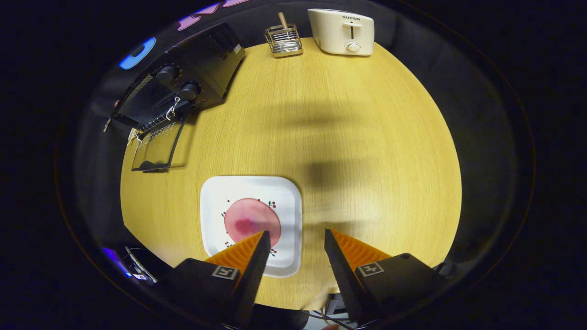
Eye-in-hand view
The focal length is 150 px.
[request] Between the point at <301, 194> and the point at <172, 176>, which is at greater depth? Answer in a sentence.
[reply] Comparing how far the point at <301, 194> and the point at <172, 176> are from the camera, the farther is the point at <172, 176>.
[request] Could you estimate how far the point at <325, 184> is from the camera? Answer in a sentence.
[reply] Along the camera's viewing axis, the point at <325, 184> is 18.6 centimeters out.
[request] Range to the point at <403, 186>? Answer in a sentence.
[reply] The depth of the point at <403, 186> is 16.7 centimeters.
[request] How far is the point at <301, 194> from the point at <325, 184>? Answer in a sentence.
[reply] The straight-line distance between the point at <301, 194> and the point at <325, 184> is 3.4 centimeters.
